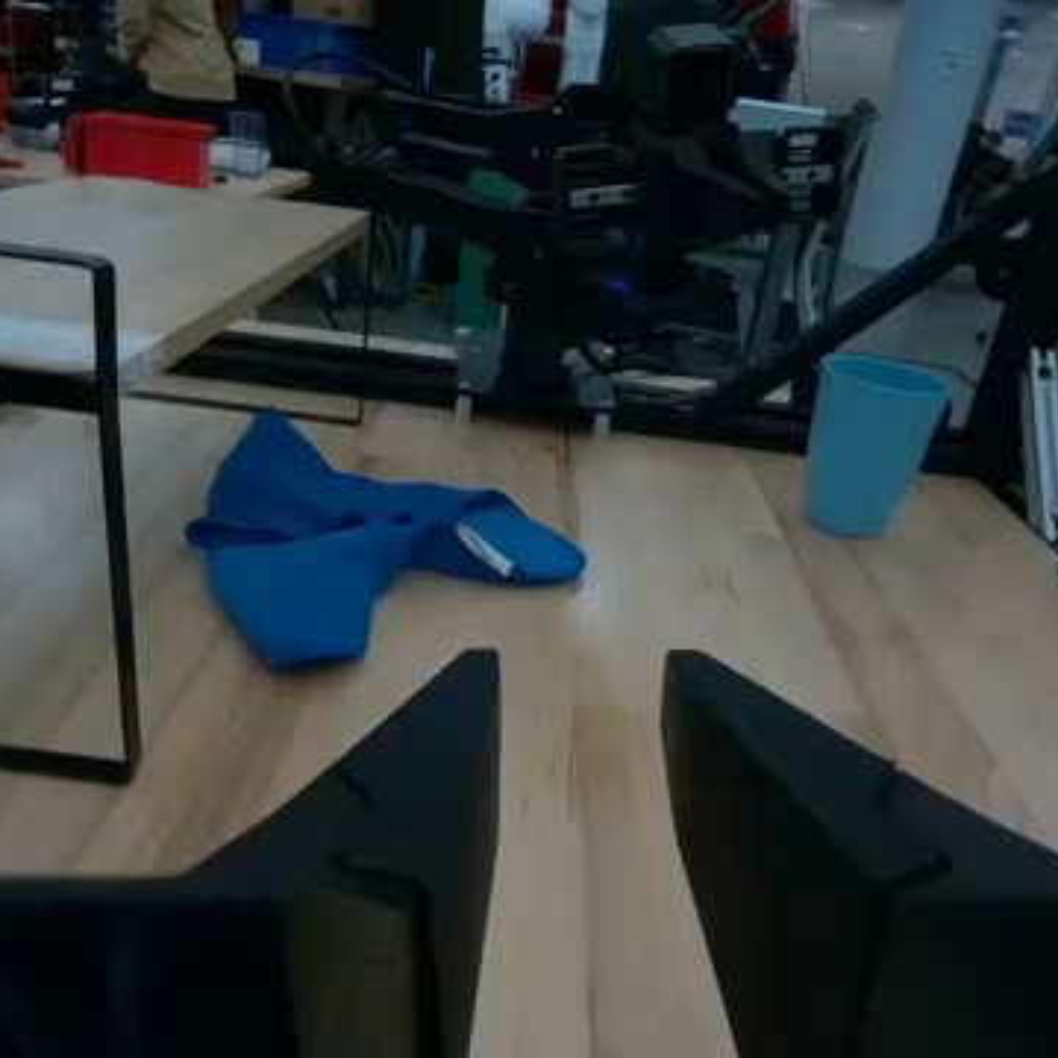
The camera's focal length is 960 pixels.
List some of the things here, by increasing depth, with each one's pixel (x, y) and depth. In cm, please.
1. blue cloth: [301, 553], 46.8 cm
2. light blue cup: [874, 421], 57.7 cm
3. red plastic bin: [101, 142], 208.2 cm

